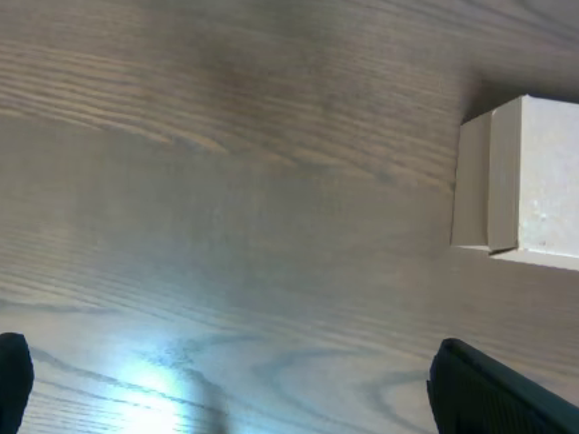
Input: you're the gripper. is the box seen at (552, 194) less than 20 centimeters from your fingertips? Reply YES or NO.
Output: NO
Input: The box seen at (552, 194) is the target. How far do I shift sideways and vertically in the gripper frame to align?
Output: 27.4 centimeters to the right; 7.8 centimeters down
